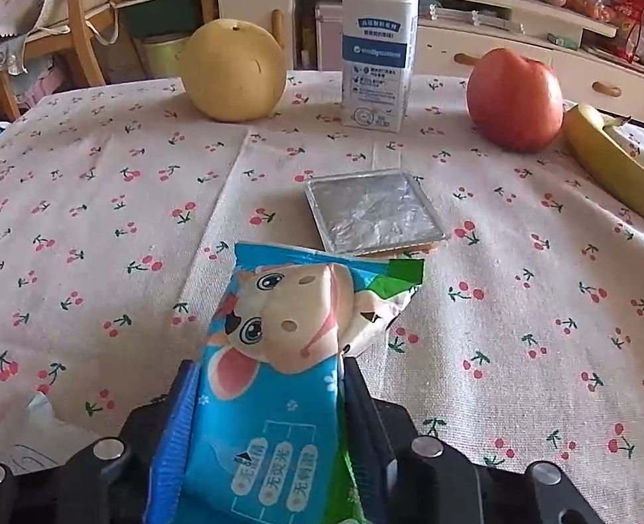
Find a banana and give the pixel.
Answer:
[622, 167]

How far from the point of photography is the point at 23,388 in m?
0.14

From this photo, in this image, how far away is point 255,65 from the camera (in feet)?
0.84

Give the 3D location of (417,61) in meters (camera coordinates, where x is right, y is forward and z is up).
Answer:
(0.318, 1.168, 0.632)

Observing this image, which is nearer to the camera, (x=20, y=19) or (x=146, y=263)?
(x=146, y=263)

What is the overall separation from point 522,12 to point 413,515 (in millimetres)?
1458

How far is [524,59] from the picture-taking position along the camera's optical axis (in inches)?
9.49

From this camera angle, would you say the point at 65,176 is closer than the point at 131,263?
No

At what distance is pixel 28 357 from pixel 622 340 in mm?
283

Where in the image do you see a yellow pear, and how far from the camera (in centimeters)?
[234, 71], 25.5 centimeters

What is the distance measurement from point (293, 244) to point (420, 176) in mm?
97

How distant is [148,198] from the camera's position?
228 millimetres

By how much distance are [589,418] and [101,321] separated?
218 mm

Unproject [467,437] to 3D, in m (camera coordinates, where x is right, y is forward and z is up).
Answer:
(0.054, 0.133, -0.063)

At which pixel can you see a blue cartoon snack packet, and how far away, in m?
[277, 386], 0.106 m

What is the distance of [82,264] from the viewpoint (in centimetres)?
19.0

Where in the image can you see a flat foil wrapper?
(373, 220)

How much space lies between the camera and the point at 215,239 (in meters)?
0.20

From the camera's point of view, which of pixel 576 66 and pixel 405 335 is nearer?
pixel 405 335

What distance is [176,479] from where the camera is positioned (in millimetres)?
79

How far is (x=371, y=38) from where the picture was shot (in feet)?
0.78

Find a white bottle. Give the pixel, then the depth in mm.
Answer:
[380, 34], 233 mm

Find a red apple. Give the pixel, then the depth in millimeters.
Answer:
(513, 97), 243 millimeters
